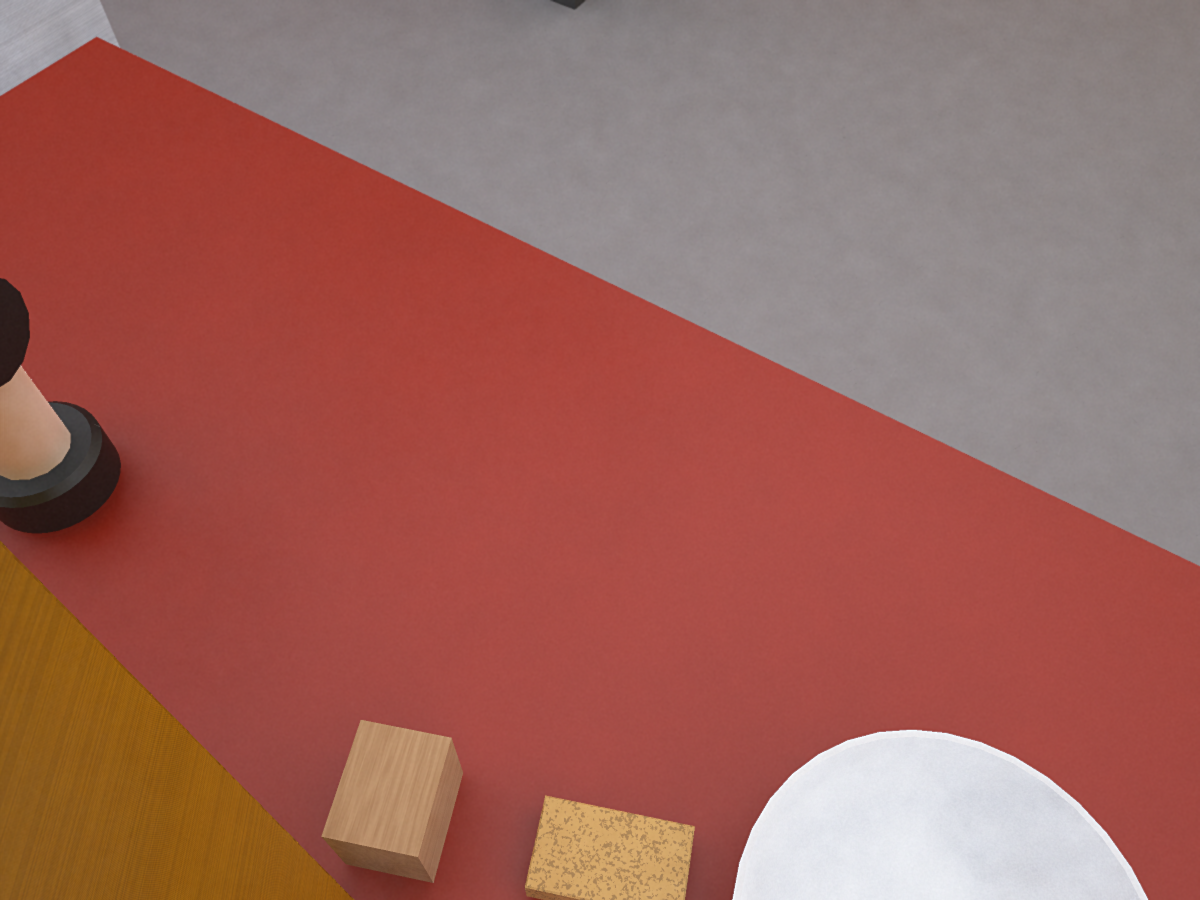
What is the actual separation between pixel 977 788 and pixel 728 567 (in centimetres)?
16.4

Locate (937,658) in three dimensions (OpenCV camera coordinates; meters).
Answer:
(0.174, 0.108, 0.510)

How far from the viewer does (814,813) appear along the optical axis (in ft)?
1.44

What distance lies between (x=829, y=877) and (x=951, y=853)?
0.06 metres

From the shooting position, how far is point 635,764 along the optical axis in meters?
0.48

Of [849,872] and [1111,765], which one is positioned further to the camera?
[1111,765]

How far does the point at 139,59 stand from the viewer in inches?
31.01

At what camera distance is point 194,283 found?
0.65 metres

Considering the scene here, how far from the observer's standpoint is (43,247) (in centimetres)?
66.8

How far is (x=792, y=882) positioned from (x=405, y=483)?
0.956 feet

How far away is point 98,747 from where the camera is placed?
19.0 centimetres

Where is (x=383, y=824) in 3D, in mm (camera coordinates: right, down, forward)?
(-90, 155, 410)

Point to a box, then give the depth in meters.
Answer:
[607, 855], 0.434 meters

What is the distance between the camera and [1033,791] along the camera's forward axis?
0.43 metres

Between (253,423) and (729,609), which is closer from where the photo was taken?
(729,609)

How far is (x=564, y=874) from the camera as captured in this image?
0.43 meters

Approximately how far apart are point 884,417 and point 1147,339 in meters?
1.17

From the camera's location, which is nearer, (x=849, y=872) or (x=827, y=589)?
(x=849, y=872)
